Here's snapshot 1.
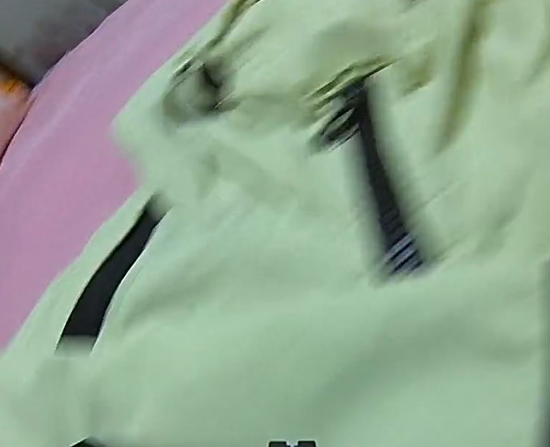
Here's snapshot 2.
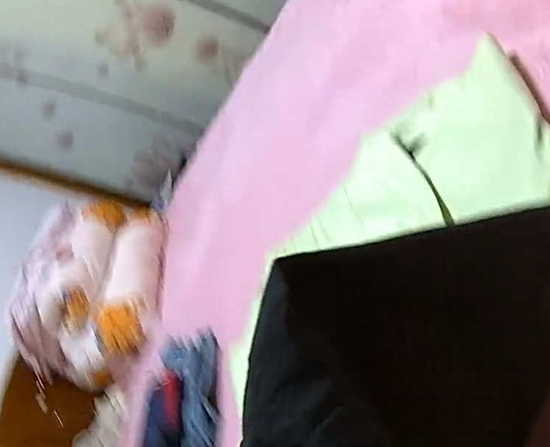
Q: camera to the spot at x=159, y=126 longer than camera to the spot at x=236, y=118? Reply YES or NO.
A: YES.
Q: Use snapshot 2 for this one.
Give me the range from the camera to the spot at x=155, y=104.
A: Its depth is about 93.2 inches.
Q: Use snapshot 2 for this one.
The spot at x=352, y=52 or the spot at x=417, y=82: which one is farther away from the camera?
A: My answer is the spot at x=352, y=52.
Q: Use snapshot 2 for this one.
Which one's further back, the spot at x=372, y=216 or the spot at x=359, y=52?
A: The spot at x=359, y=52 is further.
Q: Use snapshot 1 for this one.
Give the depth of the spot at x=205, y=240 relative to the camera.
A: Looks like 6.8 inches.
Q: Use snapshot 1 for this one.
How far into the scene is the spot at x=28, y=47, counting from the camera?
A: I'd estimate 75.8 inches.
